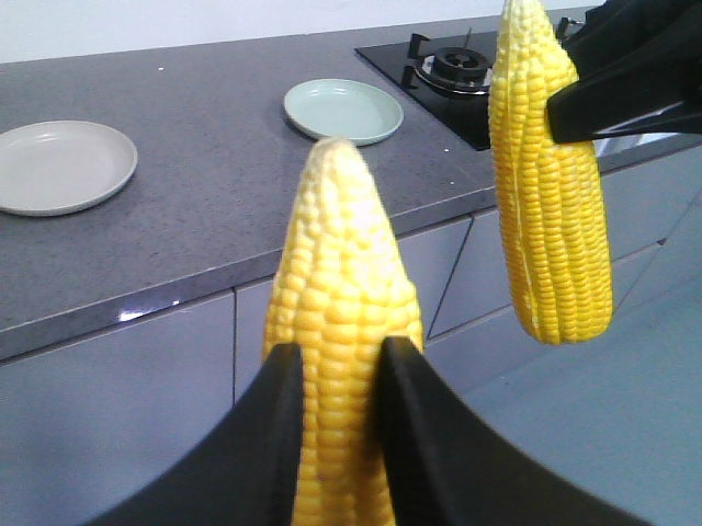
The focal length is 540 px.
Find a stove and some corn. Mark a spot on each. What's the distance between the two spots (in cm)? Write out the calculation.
Stove: at (444, 73), depth: about 107.3 cm
Corn: at (344, 295), depth: about 11.1 cm
Gap in the image plane: about 40.2 cm
Depth gap = 107.3 - 11.1 = 96.2 cm
Total distance = sqrt(gap in the image plane^2 + depth gap^2) = sqrt(40.2^2 + 96.2^2) = 104.3 cm
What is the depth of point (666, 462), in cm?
158.0
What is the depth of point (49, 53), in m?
0.97
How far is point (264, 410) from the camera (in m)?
0.08
